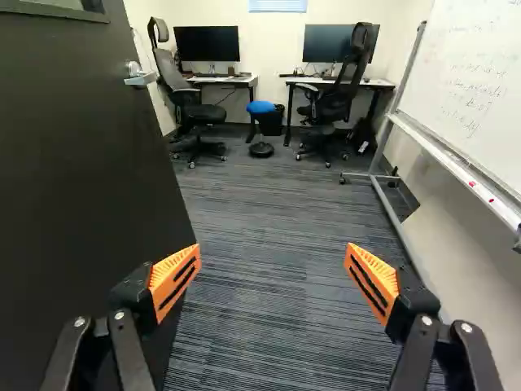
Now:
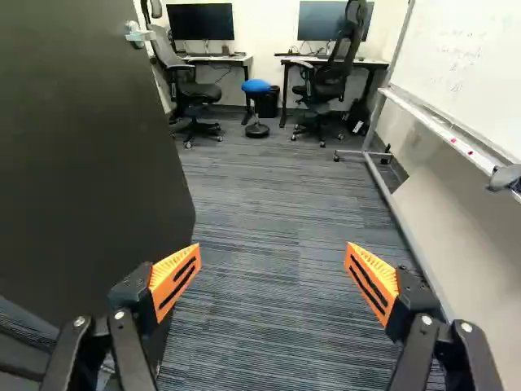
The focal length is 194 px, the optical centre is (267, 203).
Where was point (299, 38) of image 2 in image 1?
[304, 60]
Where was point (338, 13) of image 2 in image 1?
[342, 35]
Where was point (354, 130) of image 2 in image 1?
[360, 150]
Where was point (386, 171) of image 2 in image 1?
[394, 196]
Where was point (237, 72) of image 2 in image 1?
[242, 93]
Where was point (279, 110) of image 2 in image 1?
[284, 128]
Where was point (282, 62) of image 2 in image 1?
[287, 83]
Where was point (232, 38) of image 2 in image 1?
[238, 59]
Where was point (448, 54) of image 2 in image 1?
[463, 89]
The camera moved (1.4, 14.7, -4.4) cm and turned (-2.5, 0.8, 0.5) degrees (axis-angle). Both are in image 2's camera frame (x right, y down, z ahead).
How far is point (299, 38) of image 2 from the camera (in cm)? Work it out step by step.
Same point in image 1: (304, 60)
Lens distortion: small
With the camera's turn undone = (304, 60) rotated by (2.5, -0.8, -0.5) degrees = (301, 47)
Parallax in y = 47 - 38 = 9 px, too small to triangulate
Estimated depth ≈ 229.4 cm
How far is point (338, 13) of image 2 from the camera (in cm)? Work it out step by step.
Same point in image 1: (342, 35)
Lens distortion: small
With the camera's turn undone = (342, 35) rotated by (2.5, -0.8, -0.5) degrees = (340, 20)
Parallax in y = 20 - 13 = 7 px, too small to triangulate
Estimated depth ≈ 210.2 cm
